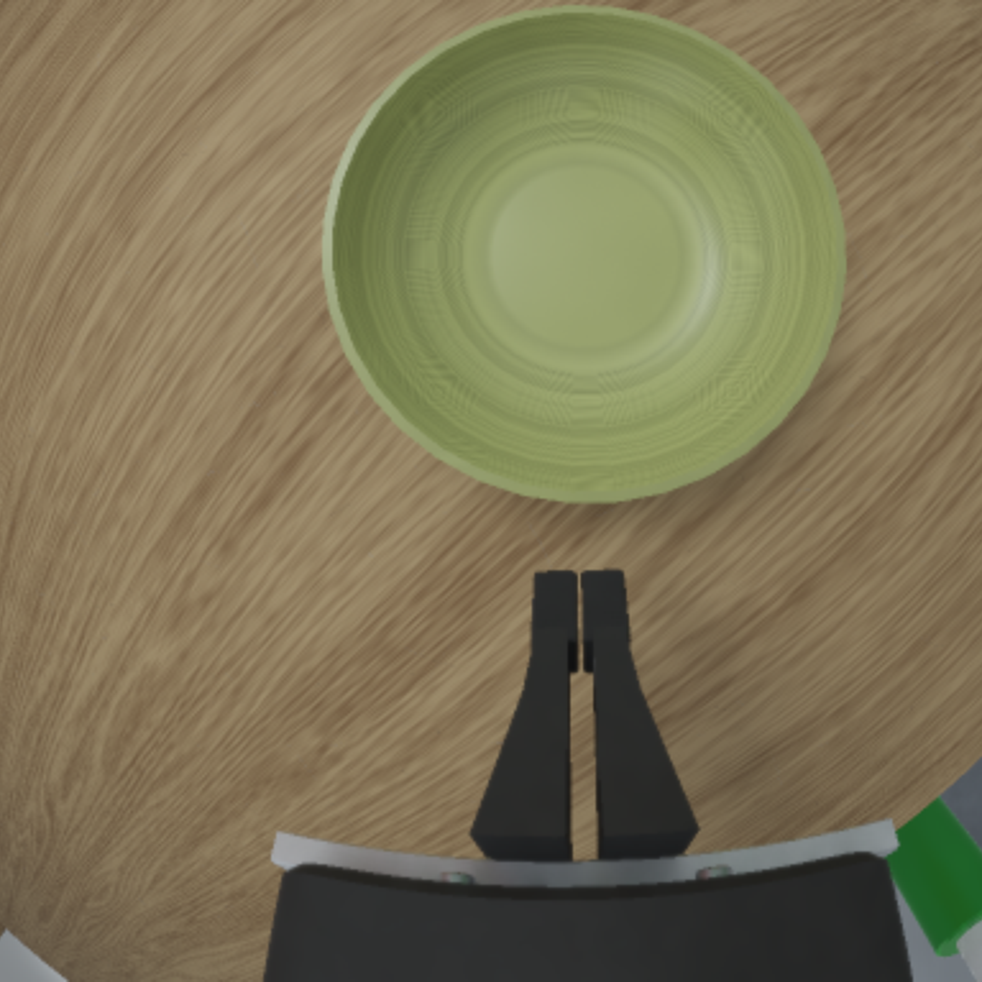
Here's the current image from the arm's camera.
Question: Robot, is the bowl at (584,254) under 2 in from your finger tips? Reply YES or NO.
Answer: NO

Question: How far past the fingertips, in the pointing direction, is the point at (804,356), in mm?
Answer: About 53 mm, forward only.

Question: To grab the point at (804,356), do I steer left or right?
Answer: For the point at (804,356), it's right.

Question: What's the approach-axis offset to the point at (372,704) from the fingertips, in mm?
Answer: 25 mm.

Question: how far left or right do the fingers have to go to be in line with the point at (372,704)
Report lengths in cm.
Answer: Around 8.3 cm left.

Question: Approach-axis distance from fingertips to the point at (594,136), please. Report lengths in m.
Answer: Roughly 0.108 m.

